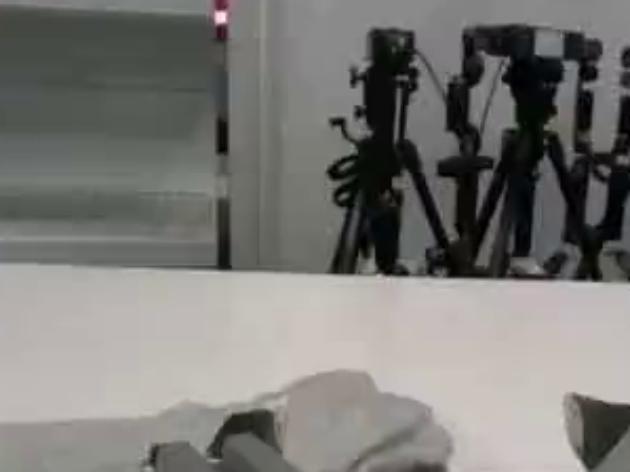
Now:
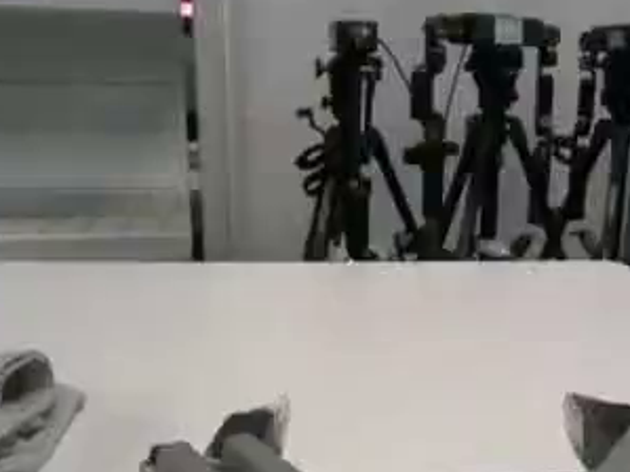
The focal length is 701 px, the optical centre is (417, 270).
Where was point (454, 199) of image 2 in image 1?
[487, 215]
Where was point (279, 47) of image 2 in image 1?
[314, 56]
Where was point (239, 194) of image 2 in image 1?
[269, 204]
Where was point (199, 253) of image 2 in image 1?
[225, 262]
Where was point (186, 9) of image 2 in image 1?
[220, 17]
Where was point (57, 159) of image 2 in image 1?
[89, 162]
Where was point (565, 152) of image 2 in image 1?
[604, 170]
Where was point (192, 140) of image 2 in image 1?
[222, 147]
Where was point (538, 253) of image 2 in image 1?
[572, 273]
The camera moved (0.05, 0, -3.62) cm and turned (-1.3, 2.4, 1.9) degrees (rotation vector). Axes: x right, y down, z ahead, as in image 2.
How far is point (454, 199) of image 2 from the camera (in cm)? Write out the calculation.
Same point in image 1: (487, 215)
Lens distortion: small
Without the rotation = (487, 215) rotated by (1.3, -2.4, -1.9) degrees = (455, 197)
Disparity in y = 197 - 199 = -2 px, too small to triangulate
Depth ≈ 128.6 cm
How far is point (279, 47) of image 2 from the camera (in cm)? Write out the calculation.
Same point in image 1: (314, 56)
Lens distortion: small
Without the rotation = (314, 56) rotated by (1.3, -2.4, -1.9) degrees = (276, 41)
Disparity in y = 41 - 47 = -6 px, too small to triangulate
Depth ≈ 155.7 cm
